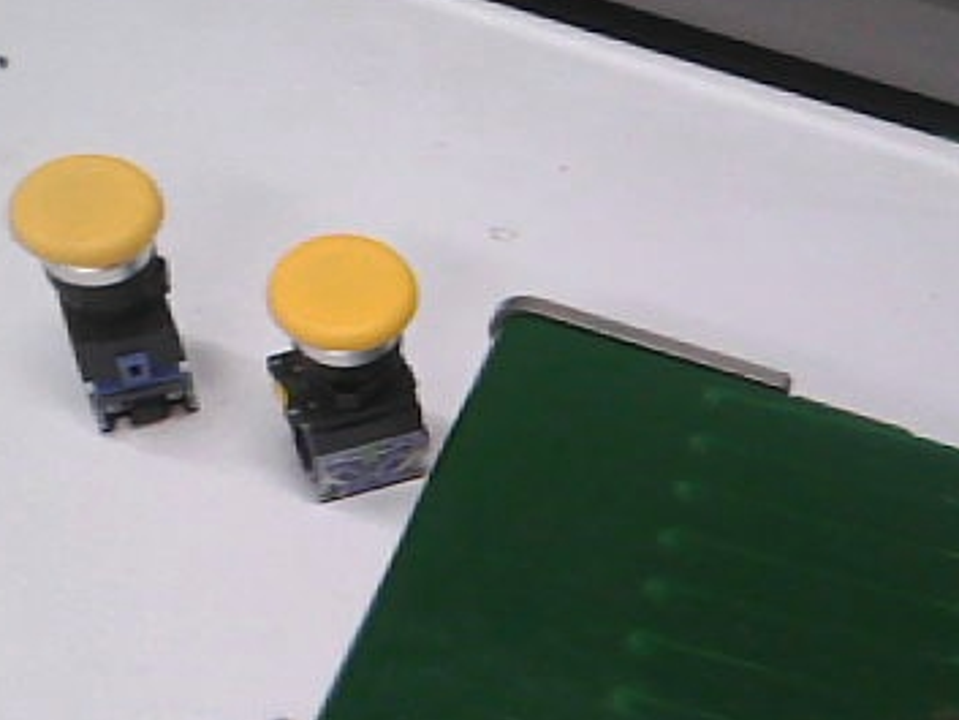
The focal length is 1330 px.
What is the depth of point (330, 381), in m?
0.351
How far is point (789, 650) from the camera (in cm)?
30.6
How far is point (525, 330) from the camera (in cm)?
34.8
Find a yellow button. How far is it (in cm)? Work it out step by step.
Location: (85, 213)
Opposite edges: (12, 211), (161, 211)
Apparent size = 161 - 12 = 149 px
True size ~ 3.7 cm
Depth = focal length * true size / apparent size = 1330 * 3.7 / 149 = 33.0 cm
